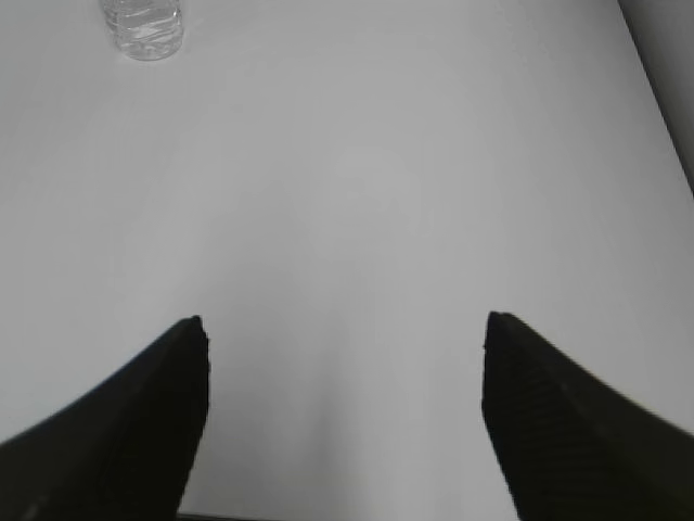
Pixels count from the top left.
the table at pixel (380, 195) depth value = 45.2cm
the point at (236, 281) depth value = 39.1cm
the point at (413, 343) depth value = 37.5cm
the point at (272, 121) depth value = 49.2cm
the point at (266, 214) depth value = 43.0cm
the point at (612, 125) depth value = 53.0cm
